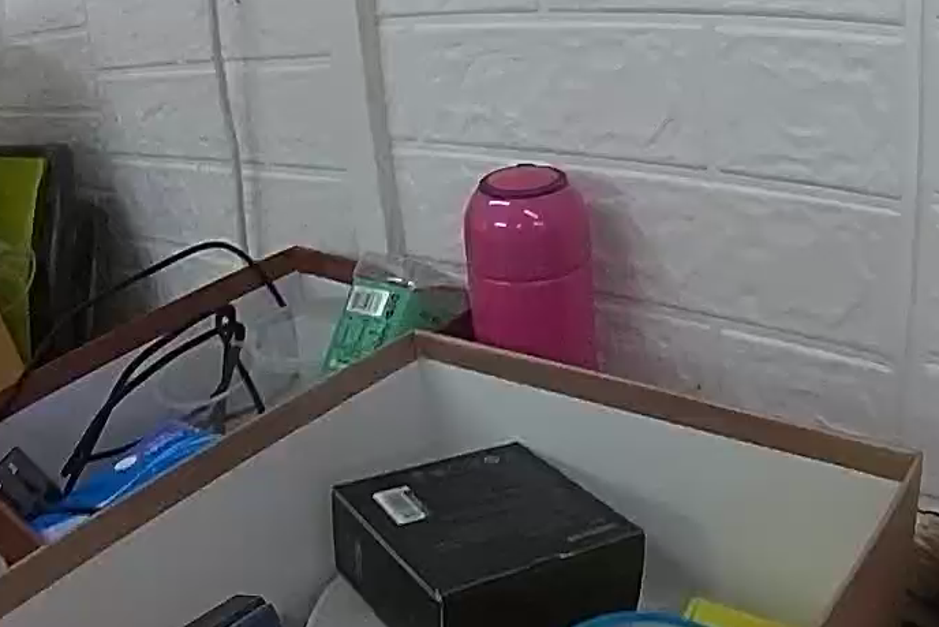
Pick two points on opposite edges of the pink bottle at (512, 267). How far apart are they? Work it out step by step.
Physical size ≈ 6.1 cm
Opposite edges: (468, 270), (591, 264)
Size in pixels = sqrt((591 - 468)^2 + (270 - 264)^2) = 123 px
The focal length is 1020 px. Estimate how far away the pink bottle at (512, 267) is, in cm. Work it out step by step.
Depth = focal length * physical size / size in pixels = 1020 * 6.1 / 123 = 50.6 cm
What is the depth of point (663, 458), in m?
0.45
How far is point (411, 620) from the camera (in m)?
0.39
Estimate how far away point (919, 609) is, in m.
0.43
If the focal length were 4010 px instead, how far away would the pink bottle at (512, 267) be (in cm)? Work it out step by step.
Depth = focal length * physical size / size in pixels = 4010 * 6.1 / 123 = 198.9 cm
